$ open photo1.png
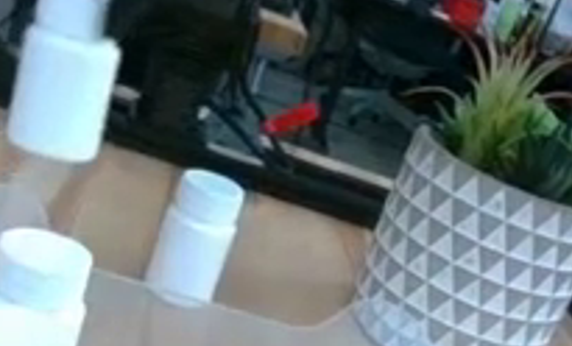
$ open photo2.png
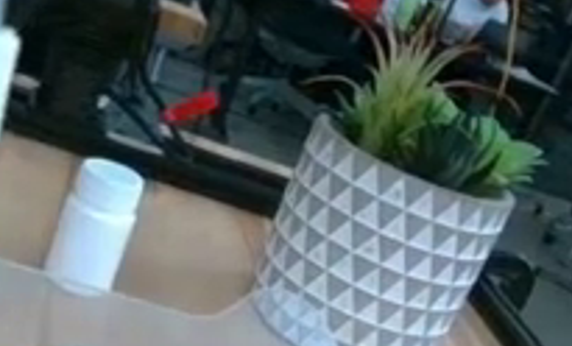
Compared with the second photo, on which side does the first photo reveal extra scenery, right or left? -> left
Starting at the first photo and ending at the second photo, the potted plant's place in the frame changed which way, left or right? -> left
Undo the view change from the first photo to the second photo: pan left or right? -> left
